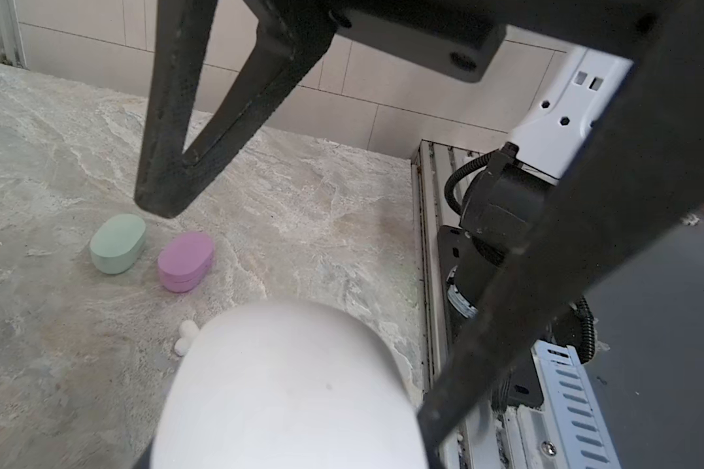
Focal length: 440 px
What does the lilac case located at (185, 260) measure across? 6 cm.
Calculate the distance from the mint-green case located at (119, 243) to the lilac case located at (185, 260). 7 cm.
